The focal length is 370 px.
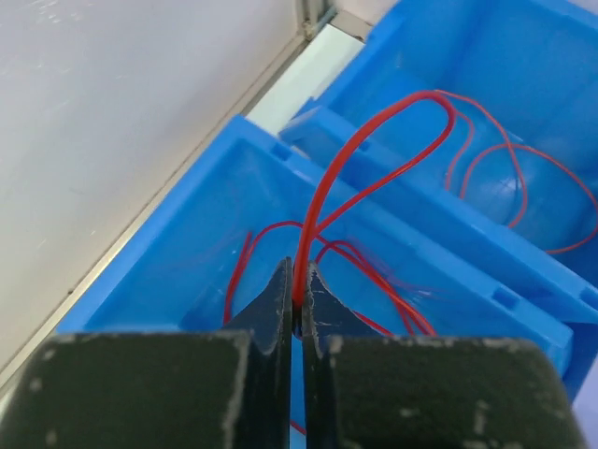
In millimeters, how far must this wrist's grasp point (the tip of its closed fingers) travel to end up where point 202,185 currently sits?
85

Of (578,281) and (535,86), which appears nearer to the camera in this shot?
(578,281)

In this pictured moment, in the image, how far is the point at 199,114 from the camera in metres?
0.35

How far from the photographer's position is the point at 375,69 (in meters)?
0.30

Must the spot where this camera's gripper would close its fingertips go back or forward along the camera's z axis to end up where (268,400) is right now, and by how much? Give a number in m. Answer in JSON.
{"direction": "back", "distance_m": 0.094}

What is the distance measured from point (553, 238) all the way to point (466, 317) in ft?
0.41

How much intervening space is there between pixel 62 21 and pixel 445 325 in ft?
1.00

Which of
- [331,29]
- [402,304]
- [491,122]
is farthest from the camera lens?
[331,29]

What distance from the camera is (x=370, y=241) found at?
0.22 metres

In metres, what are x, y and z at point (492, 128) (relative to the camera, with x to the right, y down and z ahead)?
(0.161, -0.083, 0.306)

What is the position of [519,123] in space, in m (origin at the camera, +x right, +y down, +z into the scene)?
(0.176, -0.084, 0.293)

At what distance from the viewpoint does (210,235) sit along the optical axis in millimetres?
242

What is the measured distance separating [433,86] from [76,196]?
31.3 cm

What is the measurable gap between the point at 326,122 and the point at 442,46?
0.490 feet

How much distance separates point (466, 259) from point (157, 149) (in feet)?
0.90

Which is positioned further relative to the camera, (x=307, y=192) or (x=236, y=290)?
(x=236, y=290)

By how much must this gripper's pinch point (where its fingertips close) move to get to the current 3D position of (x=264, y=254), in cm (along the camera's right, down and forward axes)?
(-2.8, 0.5, 14.6)

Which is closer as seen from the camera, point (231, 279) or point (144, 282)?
point (144, 282)

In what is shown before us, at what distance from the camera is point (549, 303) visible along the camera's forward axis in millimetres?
186

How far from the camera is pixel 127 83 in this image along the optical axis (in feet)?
0.86

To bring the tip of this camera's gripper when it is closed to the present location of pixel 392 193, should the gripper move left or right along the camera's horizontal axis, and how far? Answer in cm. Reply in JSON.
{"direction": "right", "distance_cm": 5.3}

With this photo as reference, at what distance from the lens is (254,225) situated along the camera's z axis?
292 mm

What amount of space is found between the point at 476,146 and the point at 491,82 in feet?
0.17

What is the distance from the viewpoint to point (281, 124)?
1.080ft

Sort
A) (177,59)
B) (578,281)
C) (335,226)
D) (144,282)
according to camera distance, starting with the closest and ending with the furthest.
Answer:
1. (578,281)
2. (144,282)
3. (335,226)
4. (177,59)

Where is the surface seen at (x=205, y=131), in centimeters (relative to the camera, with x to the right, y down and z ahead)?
(-10.0, -9.8, 37.3)

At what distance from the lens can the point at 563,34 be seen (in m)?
0.22
